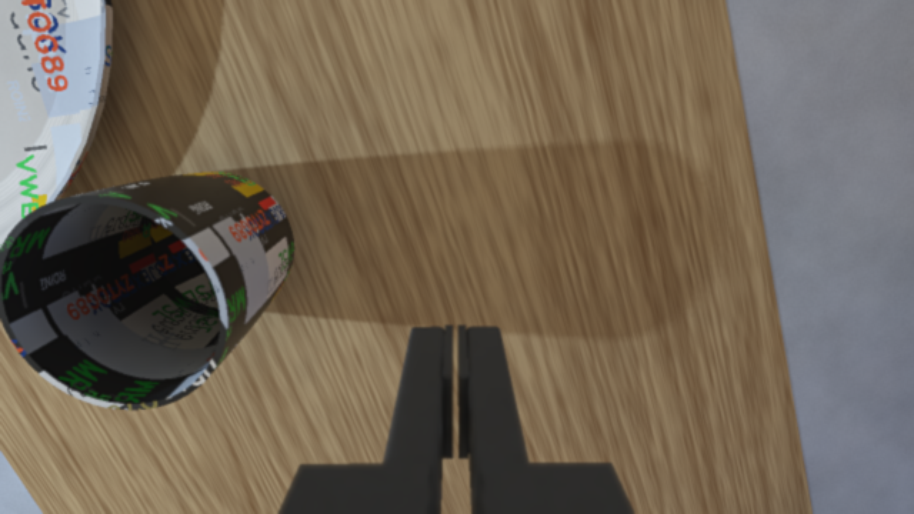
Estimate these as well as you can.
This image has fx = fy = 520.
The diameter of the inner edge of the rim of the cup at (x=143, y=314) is 6.7 cm.
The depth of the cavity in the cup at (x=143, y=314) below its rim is 7.7 cm.
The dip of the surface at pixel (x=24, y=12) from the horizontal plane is 0°.
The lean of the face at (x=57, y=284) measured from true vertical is 1°.
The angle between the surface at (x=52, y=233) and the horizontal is 90°.
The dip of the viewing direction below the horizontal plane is 74°.
